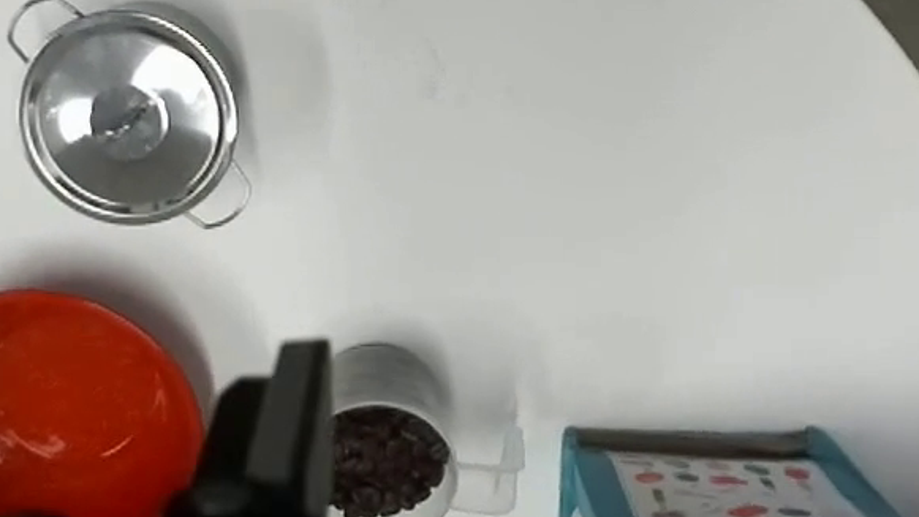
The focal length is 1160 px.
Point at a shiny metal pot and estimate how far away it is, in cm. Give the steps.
Location: (132, 125)
Endpoints: (116, 8), (144, 223)
Size in pixels = √((144 - 116)² + (223 - 8)²) = 217 px
True size ≈ 9.9 cm
Distance = focal length · true size / size in pixels = 1160 · 9.9 / 217 = 52.9 cm
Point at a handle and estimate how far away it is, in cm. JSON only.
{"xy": [34, 2], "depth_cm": 57.4}
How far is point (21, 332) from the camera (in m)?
0.64
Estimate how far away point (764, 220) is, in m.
0.63
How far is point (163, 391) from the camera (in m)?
0.63
